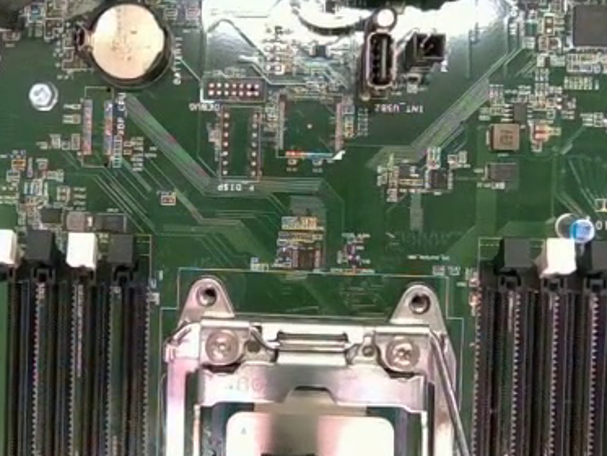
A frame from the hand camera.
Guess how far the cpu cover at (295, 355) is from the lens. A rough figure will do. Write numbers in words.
Seventeen centimetres.
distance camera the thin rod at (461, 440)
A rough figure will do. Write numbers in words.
Seventeen centimetres.
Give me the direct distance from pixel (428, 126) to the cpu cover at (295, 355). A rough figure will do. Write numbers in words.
Seven centimetres.
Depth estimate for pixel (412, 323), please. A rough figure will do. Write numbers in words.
Seventeen centimetres.
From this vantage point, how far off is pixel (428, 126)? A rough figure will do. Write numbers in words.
Seventeen centimetres.
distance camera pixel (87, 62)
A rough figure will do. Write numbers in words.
Seventeen centimetres.
